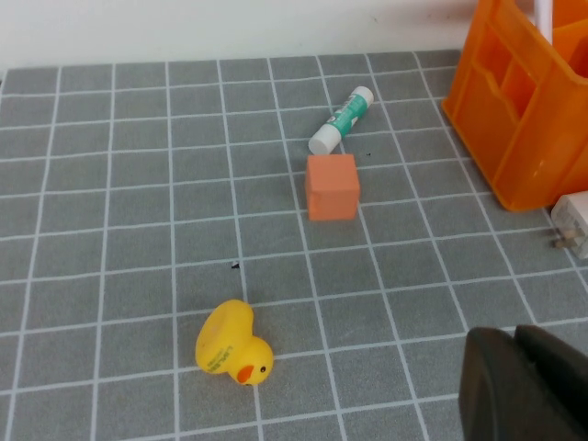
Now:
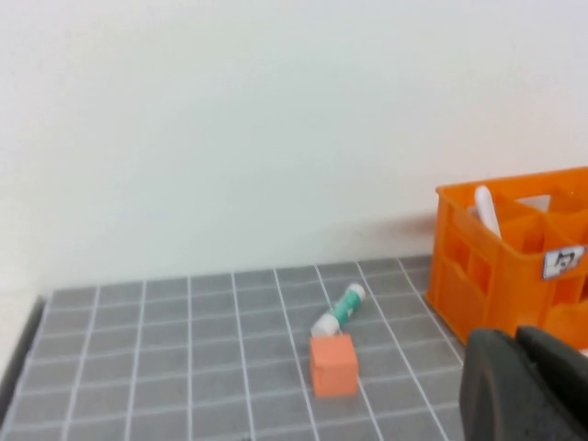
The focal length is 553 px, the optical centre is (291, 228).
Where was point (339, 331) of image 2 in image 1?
[340, 145]
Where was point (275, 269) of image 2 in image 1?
[269, 59]
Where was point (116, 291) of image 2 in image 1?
[80, 75]
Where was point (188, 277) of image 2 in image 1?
[166, 63]
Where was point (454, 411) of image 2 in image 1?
[457, 242]
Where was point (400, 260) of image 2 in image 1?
[417, 55]
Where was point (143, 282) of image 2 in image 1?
[112, 65]
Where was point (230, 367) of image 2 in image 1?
[216, 180]
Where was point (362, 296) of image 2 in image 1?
[369, 101]
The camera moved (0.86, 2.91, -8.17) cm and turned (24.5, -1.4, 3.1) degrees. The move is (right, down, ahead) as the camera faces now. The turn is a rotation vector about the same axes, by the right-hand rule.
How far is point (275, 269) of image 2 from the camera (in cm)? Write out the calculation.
In image 1: (269, 59)
Lens distortion: small
Corrected for the turn = (269, 59) rotated by (-24.5, 1.4, -3.1) degrees = (281, 302)
Shift in y = 302 - 269 = 33 px
Pixels from centre = 302 - 228 = 74 px
Depth = (focal length · move down - pixels from centre · move ahead) / shift = (553 · 2.91 - 74 · (-8.17)) / 33 = (1609.23 - (-604.58)) / 33 = 2213.81 / 33 = 67.1 cm
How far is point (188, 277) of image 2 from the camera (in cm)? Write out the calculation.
In image 1: (166, 63)
Lens distortion: small
Corrected for the turn = (166, 63) rotated by (-24.5, 1.4, -3.1) degrees = (182, 311)
Shift in y = 311 - 277 = 34 px
Pixels from centre = 311 - 228 = 83 px
Depth = (focal length · move down - pixels from centre · move ahead) / shift = (553 · 2.91 - 83 · (-8.17)) / 34 = (1609.23 - (-678.11)) / 34 = 2287.34 / 34 = 67.3 cm
